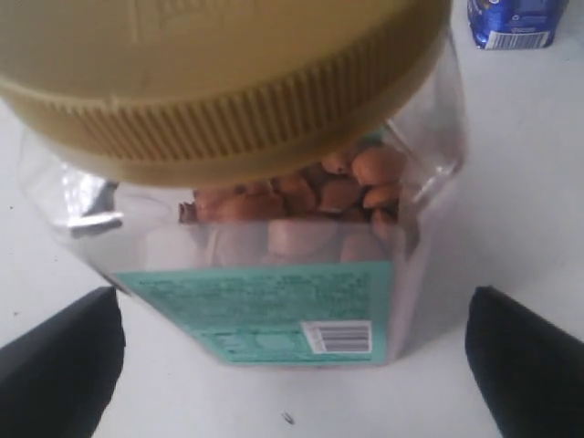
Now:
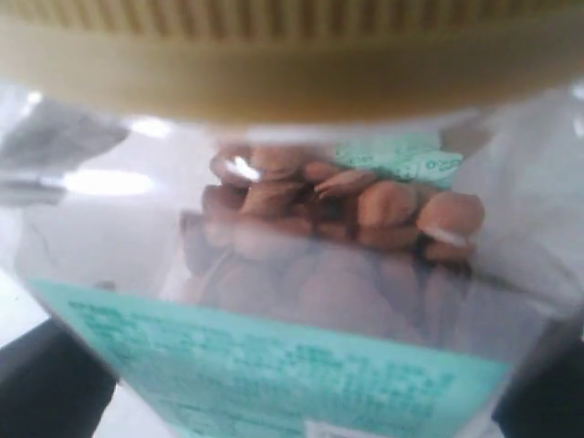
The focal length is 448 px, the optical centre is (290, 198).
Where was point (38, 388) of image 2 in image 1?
on the gripper
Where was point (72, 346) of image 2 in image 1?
on the gripper
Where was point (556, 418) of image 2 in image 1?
on the gripper
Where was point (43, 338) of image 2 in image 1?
on the gripper
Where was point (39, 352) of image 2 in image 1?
on the gripper
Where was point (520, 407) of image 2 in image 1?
on the gripper
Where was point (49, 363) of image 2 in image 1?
on the gripper
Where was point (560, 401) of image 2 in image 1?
on the gripper
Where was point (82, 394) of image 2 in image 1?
on the gripper
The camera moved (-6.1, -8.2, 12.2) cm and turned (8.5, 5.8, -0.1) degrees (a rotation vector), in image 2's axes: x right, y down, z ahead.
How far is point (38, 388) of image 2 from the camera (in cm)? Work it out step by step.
Same point in image 1: it moves with the camera, so can't triangulate
Depth by eye ≈ 8.3 cm
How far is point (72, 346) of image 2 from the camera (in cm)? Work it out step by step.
Same point in image 1: it moves with the camera, so can't triangulate
Depth by eye ≈ 9.4 cm
